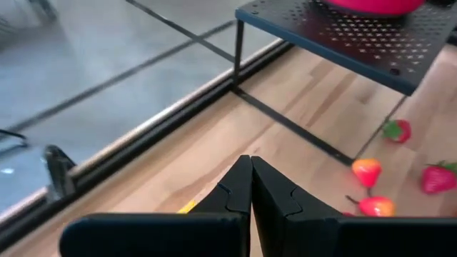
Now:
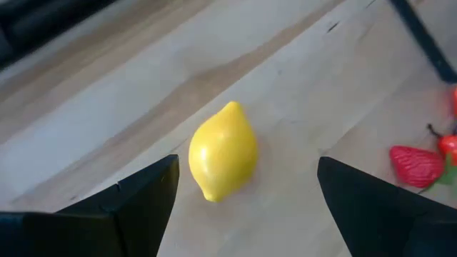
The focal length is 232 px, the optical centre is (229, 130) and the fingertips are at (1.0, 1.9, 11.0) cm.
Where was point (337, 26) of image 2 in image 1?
[259, 149]
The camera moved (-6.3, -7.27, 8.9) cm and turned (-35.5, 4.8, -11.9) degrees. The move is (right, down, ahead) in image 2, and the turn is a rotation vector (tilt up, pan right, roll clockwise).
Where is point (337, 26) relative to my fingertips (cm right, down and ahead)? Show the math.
Match in image 1: (259, 149)
Lens distortion: small
Without the rotation = (259, 149) rotated by (35.5, -4.8, 11.9) degrees = (254, -2)
Disparity in x = 254 - 337 = -83 px
Pixels from centre = 254 - 229 = 25 px
Depth = (focal length * move right - pixels from centre * move ahead) / disparity = (232 * (-6.3) - 25 * 8.9) / (-83) = (-1461.6 - 222.5) / (-83) = -1684.1 / (-83) = 20.3 cm
Right of the camera ~ 9.5 cm
Down from the camera ~ -9.2 cm
Offset = (right, down, depth) - fingertips = (9.5, -9.2, 20.3) - (1.0, 1.9, 11.0) = (8.5, -11.1, 9.3) cm
Between the fingers? no
